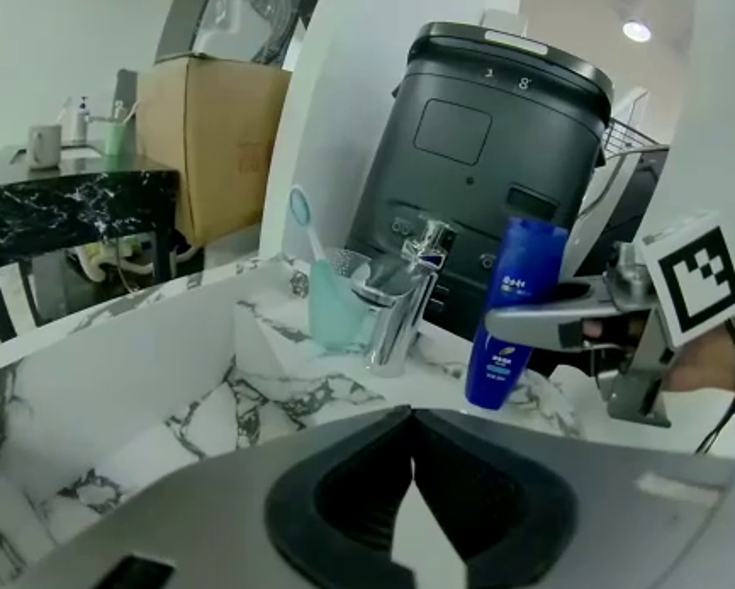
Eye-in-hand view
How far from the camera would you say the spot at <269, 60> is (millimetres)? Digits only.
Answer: 1040
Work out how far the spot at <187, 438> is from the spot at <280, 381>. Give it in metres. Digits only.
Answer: 0.138
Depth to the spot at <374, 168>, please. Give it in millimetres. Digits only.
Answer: 614
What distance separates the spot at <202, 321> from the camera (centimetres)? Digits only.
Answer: 28.1
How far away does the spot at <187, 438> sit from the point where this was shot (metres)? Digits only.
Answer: 0.263
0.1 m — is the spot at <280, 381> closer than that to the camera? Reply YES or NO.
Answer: NO
